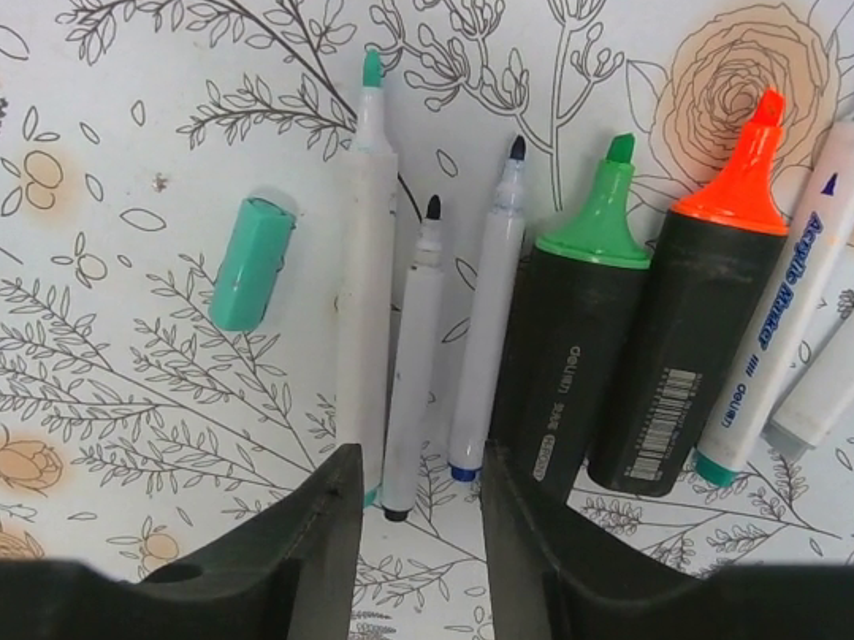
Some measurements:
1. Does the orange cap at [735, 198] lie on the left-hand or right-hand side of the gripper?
right
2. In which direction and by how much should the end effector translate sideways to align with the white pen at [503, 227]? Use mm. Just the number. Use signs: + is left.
-18
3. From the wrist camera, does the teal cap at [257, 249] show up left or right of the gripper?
left
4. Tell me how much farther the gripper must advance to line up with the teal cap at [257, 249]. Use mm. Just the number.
33
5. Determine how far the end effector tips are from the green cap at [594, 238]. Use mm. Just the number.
64
